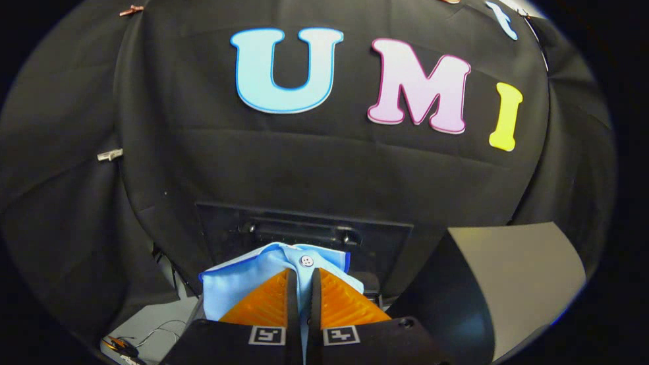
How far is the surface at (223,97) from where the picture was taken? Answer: About 57.2 cm
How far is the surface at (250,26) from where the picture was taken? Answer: About 47.3 cm
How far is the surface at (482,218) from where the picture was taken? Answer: About 78.0 cm
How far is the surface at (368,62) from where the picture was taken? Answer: About 55.0 cm
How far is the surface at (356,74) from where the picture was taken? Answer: About 56.8 cm
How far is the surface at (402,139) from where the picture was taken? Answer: About 65.0 cm
